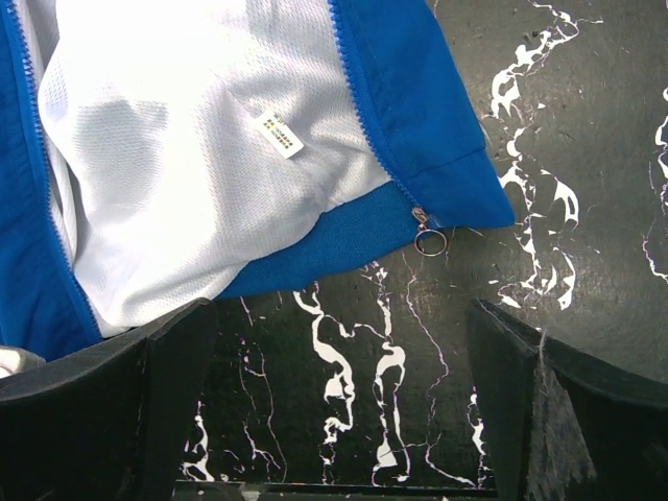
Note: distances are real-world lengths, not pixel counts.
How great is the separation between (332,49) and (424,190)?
3.40 inches

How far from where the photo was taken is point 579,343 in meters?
0.27

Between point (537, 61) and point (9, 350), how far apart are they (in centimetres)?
32.8

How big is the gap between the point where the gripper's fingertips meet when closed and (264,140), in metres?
0.12

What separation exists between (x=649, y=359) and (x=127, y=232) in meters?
0.33

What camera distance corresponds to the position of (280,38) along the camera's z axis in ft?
0.72

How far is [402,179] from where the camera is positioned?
247 mm

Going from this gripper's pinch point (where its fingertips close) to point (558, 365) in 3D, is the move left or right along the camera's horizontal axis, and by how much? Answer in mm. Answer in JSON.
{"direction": "right", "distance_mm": 42}

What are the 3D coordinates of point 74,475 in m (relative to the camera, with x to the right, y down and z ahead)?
(-0.043, 0.037, 0.077)

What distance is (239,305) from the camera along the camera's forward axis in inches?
13.11

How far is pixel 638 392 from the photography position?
0.216 ft

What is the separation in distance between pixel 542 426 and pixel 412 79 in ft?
0.61

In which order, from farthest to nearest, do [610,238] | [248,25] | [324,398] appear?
[324,398] → [610,238] → [248,25]

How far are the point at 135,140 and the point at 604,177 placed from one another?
0.861ft

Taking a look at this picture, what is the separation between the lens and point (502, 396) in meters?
0.11

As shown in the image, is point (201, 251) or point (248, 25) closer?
point (248, 25)

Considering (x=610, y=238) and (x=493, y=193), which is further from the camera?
(x=610, y=238)

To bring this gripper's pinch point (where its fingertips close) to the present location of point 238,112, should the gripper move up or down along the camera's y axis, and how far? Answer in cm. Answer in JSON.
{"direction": "up", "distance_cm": 8.7}

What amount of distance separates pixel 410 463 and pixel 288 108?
0.829 feet

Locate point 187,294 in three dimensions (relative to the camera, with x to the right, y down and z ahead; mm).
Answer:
(-90, 27, 285)

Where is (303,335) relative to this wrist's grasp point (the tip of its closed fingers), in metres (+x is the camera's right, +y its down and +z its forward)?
(-0.023, 0.041, 0.174)

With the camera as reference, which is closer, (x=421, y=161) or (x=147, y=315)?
(x=421, y=161)

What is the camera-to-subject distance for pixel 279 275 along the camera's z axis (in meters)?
0.30

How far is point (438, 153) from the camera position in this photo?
0.23 meters

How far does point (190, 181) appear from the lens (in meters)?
0.24

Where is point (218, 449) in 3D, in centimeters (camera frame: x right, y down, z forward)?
(-9.1, 15.7, 36.0)

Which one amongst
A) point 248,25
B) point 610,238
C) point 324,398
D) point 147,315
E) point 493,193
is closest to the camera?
point 248,25
